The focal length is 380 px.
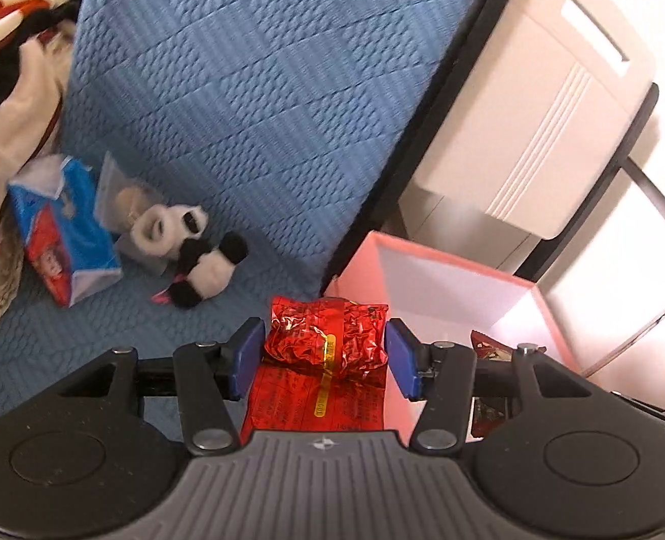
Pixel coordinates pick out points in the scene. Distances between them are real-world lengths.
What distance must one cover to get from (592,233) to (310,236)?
530 mm

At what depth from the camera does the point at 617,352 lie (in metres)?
0.48

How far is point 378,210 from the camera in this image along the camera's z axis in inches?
16.63

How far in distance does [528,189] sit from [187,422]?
0.49 meters

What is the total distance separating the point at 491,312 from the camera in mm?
563

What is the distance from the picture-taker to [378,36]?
29.9 centimetres

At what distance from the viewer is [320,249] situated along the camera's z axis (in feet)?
1.49

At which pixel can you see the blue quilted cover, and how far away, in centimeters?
[250,72], 31.3 centimeters

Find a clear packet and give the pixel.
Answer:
(123, 196)

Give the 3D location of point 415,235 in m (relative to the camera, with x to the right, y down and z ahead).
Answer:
(0.282, -0.114, 1.260)

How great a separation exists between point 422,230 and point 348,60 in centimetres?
95.8

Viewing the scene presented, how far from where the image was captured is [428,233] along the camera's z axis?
118.6cm

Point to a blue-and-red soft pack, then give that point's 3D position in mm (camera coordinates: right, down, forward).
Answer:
(68, 239), at (-266, -26, 314)

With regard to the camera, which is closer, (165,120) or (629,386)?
(165,120)

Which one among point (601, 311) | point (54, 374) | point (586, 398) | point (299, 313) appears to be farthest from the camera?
point (601, 311)

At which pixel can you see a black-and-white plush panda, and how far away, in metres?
(194, 254), 0.372 metres

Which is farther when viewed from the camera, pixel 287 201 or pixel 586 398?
pixel 287 201

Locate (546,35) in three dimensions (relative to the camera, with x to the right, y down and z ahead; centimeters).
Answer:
(23.7, -24.9, 30.5)

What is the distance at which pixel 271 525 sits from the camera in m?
0.04

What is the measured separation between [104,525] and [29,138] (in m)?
0.37

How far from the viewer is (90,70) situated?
274 millimetres
